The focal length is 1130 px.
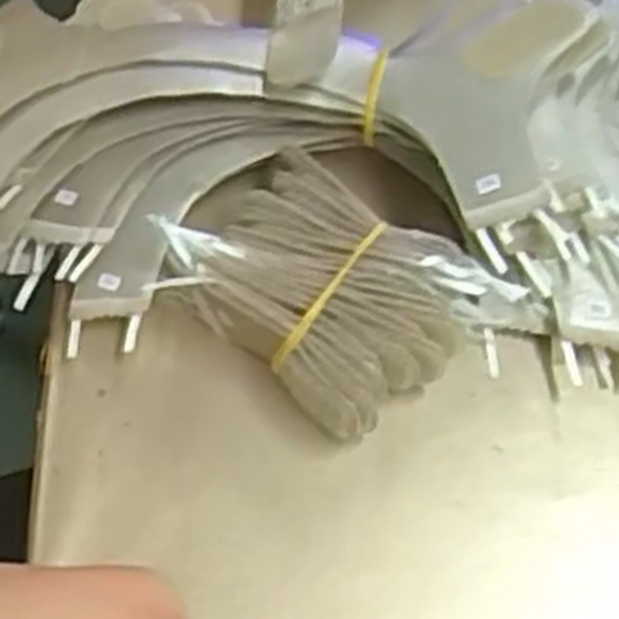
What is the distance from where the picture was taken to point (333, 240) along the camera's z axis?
1.210ft

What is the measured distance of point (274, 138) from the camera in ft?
1.331

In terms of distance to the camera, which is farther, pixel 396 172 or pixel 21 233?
pixel 396 172

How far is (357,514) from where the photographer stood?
357mm

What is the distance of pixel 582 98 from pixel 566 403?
0.357 ft

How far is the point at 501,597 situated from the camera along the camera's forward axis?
0.347 metres

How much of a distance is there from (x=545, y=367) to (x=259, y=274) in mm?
102

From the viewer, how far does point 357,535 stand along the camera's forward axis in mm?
354

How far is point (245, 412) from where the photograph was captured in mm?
373

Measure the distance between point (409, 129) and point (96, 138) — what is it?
10.7cm

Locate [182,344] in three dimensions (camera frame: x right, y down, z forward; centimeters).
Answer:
(-4.4, 1.2, 38.9)

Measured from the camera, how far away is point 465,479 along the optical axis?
36.5cm

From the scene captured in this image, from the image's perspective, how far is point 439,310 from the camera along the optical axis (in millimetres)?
362

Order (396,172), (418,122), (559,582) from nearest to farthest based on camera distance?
(559,582)
(418,122)
(396,172)

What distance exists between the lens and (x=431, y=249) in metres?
0.366

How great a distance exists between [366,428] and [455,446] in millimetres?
31

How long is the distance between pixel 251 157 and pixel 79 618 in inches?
10.48

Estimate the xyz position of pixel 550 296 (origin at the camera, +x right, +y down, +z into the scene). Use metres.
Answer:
(0.080, -0.004, 0.380)

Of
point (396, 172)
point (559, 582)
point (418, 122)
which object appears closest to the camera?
point (559, 582)

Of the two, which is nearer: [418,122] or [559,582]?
[559,582]

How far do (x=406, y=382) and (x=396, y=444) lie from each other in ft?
0.069

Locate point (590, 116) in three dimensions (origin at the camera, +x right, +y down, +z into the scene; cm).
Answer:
(9.8, -6.7, 40.4)
